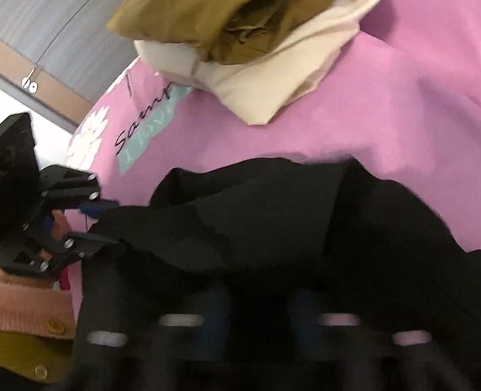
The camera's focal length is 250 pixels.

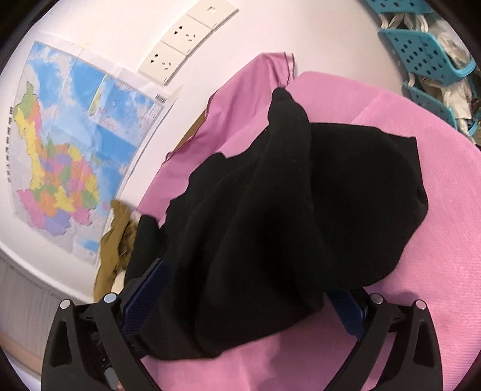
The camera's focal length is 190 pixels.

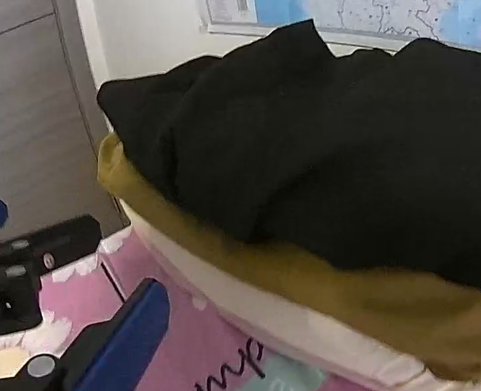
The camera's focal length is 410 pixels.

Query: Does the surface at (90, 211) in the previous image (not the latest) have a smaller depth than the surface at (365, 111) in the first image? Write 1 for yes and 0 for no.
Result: 0
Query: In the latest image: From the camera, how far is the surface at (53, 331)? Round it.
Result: 0.36 m.
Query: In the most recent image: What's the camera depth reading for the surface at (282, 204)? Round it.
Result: 0.21 m.
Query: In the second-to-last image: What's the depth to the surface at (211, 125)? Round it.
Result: 0.37 m.
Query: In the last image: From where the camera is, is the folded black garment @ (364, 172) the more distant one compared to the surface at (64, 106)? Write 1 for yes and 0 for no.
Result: 0
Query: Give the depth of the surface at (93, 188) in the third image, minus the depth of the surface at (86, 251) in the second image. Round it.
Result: 0.82 m.
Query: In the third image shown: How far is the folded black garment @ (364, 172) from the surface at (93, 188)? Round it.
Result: 1.42 m.
